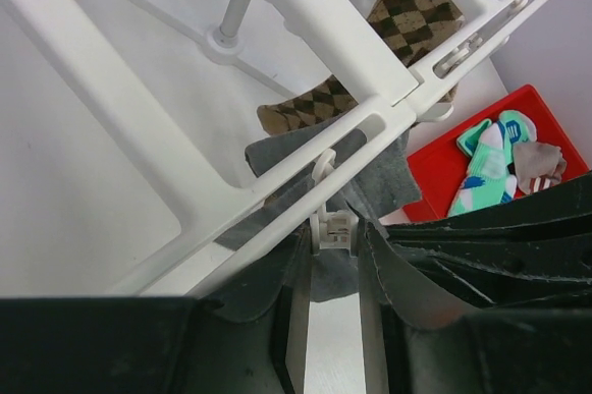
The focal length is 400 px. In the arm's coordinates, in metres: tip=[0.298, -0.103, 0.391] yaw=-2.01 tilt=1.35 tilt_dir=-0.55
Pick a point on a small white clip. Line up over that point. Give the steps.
Small white clip: pixel (336, 224)
Going straight down, the gripper lands at: (333, 230)
Offset right in the image ≈ -0.001 m
Offset up in the image ≈ 0.000 m
Image right, in the arm's axes = (cos(yaw), sin(yaw)) = (cos(-2.01), sin(-2.01)) = (-0.425, -0.905)
Image up, in the arm's axes = (-sin(yaw), cos(yaw)) = (0.905, -0.425)
Move = offset right × image right + offset up × image up = -0.001 × (-0.425, -0.905) + 0.000 × (0.905, -0.425) = (0.000, 0.001) m
Target = tip + move = (0.298, -0.103) + (0.000, 0.001) = (0.298, -0.102) m
Length of the move = √(0.000² + 0.001²) = 0.001 m
Lined up already (within 0.02 m)? 0.001 < 0.02, so yes
